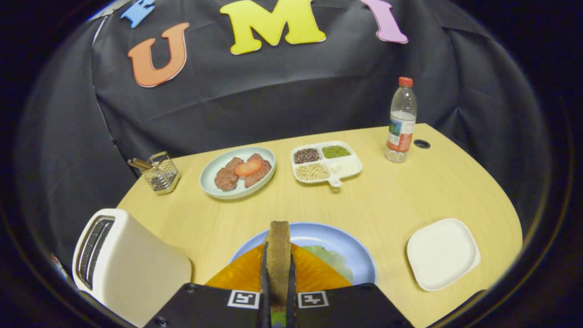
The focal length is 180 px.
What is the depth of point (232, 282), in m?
0.076
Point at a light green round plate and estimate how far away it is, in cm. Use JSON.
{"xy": [213, 176], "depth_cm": 46.1}
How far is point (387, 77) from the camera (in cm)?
56.7
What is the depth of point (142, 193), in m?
0.449
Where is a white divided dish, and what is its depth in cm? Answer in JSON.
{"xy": [349, 167], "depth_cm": 39.5}
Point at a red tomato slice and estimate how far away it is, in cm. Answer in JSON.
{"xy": [248, 167], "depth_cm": 44.7}
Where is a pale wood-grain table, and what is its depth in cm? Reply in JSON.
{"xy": [396, 201], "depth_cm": 29.7}
